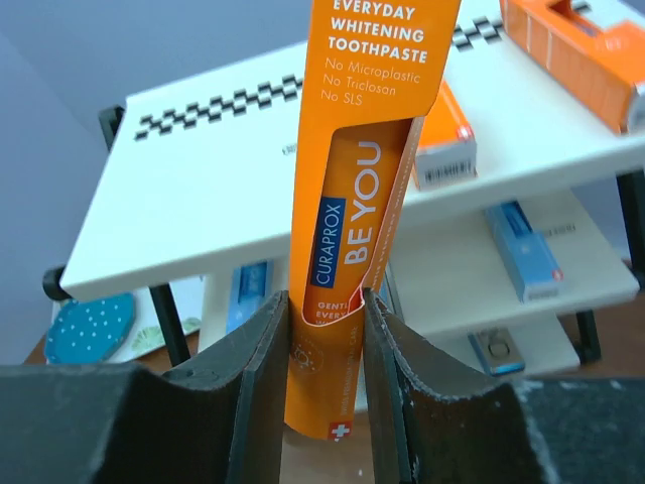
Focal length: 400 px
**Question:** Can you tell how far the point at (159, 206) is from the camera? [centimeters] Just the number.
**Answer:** 30.1

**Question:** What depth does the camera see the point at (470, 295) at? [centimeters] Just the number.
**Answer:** 41.7

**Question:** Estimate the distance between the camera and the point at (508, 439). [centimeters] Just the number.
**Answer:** 3.2

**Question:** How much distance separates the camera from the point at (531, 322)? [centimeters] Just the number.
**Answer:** 58.6

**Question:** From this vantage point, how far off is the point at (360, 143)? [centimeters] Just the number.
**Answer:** 10.8

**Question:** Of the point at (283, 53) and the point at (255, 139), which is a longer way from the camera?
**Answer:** point at (283, 53)

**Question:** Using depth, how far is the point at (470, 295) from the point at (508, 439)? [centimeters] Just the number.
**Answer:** 40.9

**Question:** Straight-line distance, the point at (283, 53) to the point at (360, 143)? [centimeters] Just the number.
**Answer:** 33.7

